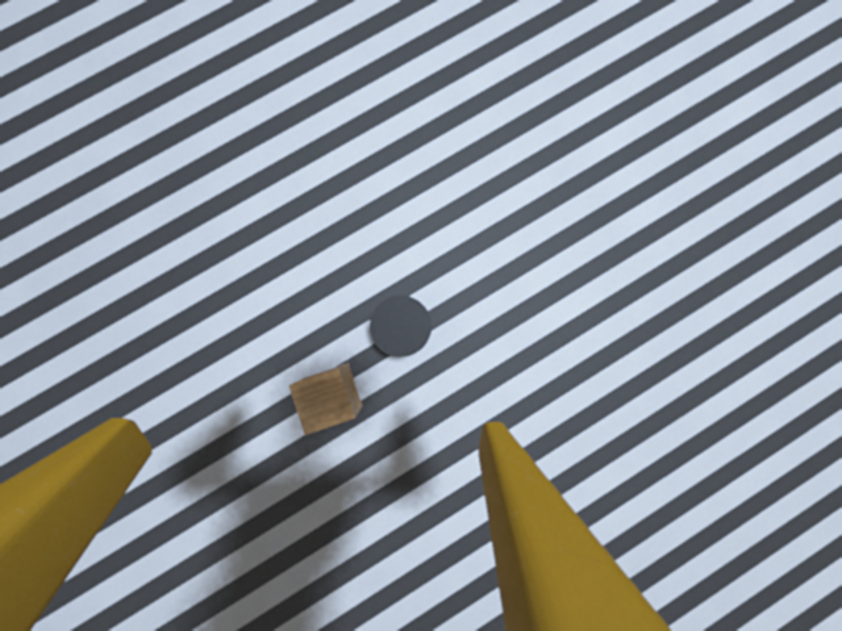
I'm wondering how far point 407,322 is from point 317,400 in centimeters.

7.3 centimetres

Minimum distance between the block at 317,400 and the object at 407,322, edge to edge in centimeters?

2.5 centimetres

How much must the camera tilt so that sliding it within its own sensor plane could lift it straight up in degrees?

87 degrees

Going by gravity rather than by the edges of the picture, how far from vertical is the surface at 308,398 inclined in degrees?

90 degrees

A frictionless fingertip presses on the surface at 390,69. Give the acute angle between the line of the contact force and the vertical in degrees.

0 degrees

